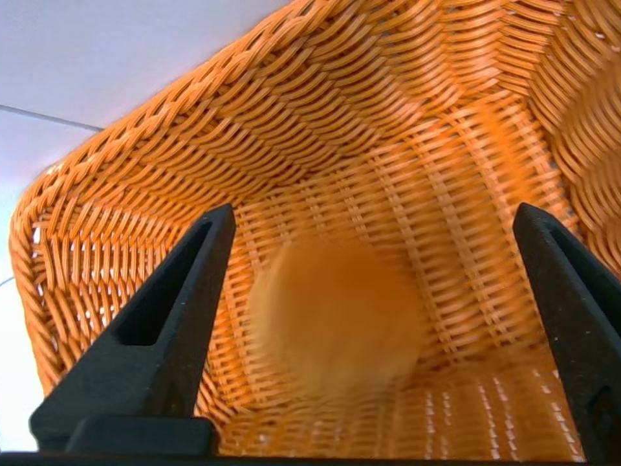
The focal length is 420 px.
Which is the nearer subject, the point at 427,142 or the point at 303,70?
the point at 303,70

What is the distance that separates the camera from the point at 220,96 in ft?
0.570

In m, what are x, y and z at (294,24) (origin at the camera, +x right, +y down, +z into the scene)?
(-0.005, -0.073, 0.150)

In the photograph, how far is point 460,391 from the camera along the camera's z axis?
18.7 centimetres

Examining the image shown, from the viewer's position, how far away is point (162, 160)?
207mm

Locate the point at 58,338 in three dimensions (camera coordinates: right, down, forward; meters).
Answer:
(-0.127, 0.053, 0.219)

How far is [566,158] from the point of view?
0.178 meters

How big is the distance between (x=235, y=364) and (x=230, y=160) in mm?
125

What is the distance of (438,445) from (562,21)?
16.9 cm

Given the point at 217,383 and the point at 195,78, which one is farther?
the point at 217,383

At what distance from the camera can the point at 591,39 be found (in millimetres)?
139

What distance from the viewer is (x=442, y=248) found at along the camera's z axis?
209 mm

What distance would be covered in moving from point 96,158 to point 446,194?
0.164 metres

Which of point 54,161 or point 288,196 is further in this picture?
point 288,196

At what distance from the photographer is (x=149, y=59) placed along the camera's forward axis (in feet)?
0.523

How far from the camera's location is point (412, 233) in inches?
8.46

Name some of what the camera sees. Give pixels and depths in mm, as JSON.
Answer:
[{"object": "orange basket", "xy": [436, 98], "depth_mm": 198}, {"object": "golden-brown bun", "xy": [336, 316], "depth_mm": 231}]

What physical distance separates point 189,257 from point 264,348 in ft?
0.496
